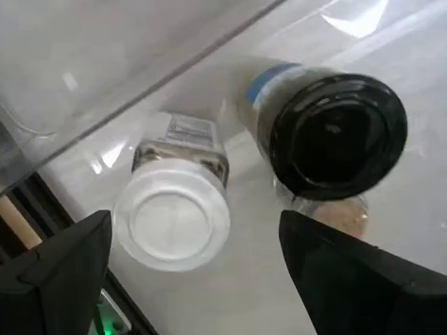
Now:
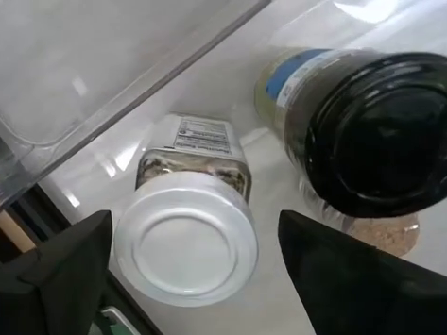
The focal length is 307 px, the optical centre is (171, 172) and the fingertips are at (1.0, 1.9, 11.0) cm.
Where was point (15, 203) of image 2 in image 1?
[16, 189]
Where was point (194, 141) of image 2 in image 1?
[182, 135]
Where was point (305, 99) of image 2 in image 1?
[273, 104]
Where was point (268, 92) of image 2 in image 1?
[247, 97]
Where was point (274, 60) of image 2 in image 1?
[256, 70]
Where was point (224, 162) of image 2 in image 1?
[207, 154]
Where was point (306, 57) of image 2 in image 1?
[279, 69]
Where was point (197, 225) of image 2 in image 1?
[183, 200]
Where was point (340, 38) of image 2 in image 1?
[316, 54]
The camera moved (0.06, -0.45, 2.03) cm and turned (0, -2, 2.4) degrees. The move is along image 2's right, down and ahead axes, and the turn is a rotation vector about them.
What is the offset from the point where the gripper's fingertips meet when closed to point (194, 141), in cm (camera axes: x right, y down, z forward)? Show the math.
Same point in image 1: (182, 135)
Lens distortion: small
Without the rotation = (182, 135) rotated by (0, 2, -2.4) degrees = (191, 134)
Disparity in y = 134 - 141 = -7 px, too small to triangulate
Depth ~ 12.5 cm
Right of the camera = (x - centre x) * depth / focal length = (194 - 171) * 12.5 / 307 = 0.9 cm
Down from the camera = (y - centre y) * depth / focal length = (141 - 172) * 12.5 / 307 = -1.3 cm
From the fingertips = (right, down, depth) - fingertips = (0.9, -1.3, 12.5) - (1.0, 1.9, 11.0) = (-0.1, -3.2, 1.5) cm
Would closing now pinch that exact spot? no
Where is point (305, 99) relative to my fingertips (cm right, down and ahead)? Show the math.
Same point in image 1: (273, 104)
Lens distortion: small
Without the rotation = (273, 104) rotated by (0, 2, -2.4) degrees = (282, 99)
Disparity in x = 282 - 305 = -23 px
Pixels from centre = 282 - 171 = 111 px
Depth = (focal length * move right - pixels from centre * move ahead) / disparity = (307 * 0.06 - 111 * 2.03) / (-23) = (18.42 - 225.33) / (-23) = -206.91 / (-23) = 9.0 cm
Right of the camera = (x - centre x) * depth / focal length = (305 - 171) * 9.0 / 307 = 3.9 cm
Down from the camera = (y - centre y) * depth / focal length = (99 - 172) * 9.0 / 307 = -2.1 cm
From the fingertips = (right, down, depth) - fingertips = (3.9, -2.1, 9.0) - (1.0, 1.9, 11.0) = (2.9, -4.0, -2.0) cm
Would closing now pinch that exact spot? no
